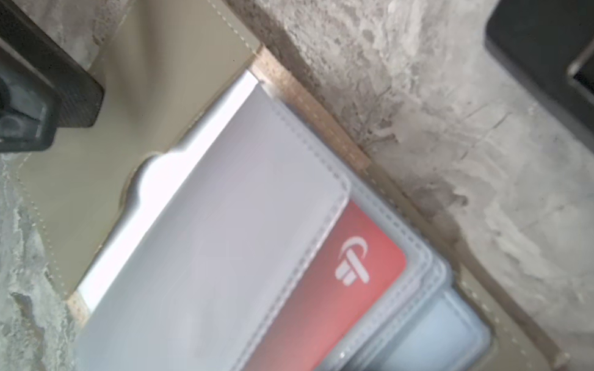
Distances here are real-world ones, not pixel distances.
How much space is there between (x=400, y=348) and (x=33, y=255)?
0.145 metres

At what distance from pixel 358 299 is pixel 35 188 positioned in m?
0.136

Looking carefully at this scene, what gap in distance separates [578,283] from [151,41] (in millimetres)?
135

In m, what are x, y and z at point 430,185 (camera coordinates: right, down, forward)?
(0.033, 0.000, 0.099)

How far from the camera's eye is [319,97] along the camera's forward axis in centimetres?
11.3

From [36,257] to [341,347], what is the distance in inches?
5.12

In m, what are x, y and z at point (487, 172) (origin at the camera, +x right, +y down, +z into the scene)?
(0.044, -0.003, 0.093)

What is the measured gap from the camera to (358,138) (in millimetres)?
107

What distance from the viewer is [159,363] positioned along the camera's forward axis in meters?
0.113

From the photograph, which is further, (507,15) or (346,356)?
(346,356)

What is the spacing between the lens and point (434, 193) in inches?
3.86

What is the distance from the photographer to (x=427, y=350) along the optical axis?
3.43 inches

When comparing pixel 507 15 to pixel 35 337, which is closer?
pixel 507 15

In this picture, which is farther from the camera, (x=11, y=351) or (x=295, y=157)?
(x=11, y=351)

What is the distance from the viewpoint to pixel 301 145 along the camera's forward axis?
98 millimetres

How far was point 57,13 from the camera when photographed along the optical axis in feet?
0.552

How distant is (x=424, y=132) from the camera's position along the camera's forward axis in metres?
0.100
